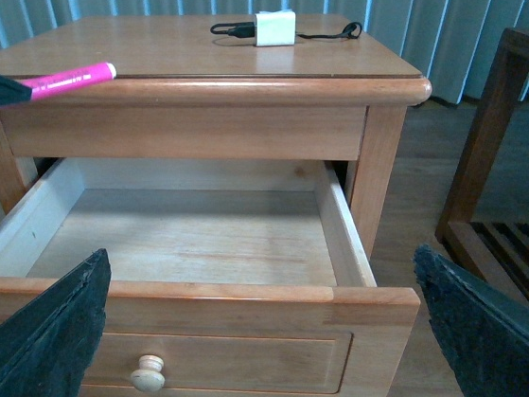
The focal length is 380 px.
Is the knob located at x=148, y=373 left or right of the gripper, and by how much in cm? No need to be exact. 7 cm left
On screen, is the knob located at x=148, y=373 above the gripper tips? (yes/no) no
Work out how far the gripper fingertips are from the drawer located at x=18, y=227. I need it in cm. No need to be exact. 37 cm
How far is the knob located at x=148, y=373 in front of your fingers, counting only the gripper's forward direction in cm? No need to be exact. 9 cm
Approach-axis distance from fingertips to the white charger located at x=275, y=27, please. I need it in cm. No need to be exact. 40 cm
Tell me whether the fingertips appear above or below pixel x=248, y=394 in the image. above
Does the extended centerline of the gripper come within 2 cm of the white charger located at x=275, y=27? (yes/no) no
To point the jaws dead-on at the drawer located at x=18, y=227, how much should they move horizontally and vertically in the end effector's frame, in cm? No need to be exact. 23 cm left; 17 cm down
